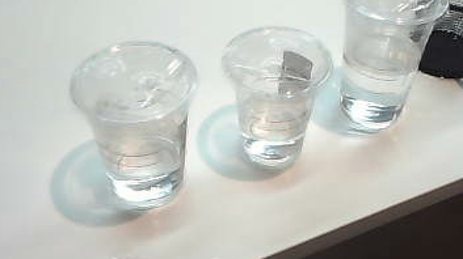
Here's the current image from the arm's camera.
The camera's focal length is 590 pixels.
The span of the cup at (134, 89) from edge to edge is 8.0cm.
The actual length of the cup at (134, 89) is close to 13.7cm.
